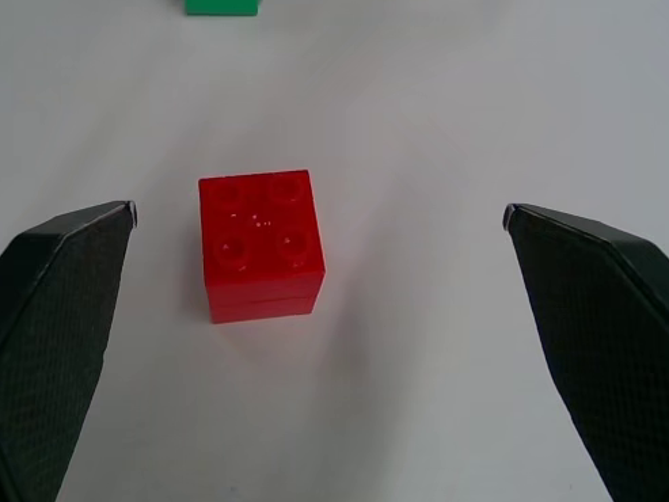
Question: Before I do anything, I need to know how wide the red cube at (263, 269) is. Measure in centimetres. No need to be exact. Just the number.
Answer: 3

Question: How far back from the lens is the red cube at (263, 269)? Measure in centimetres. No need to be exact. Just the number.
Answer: 13

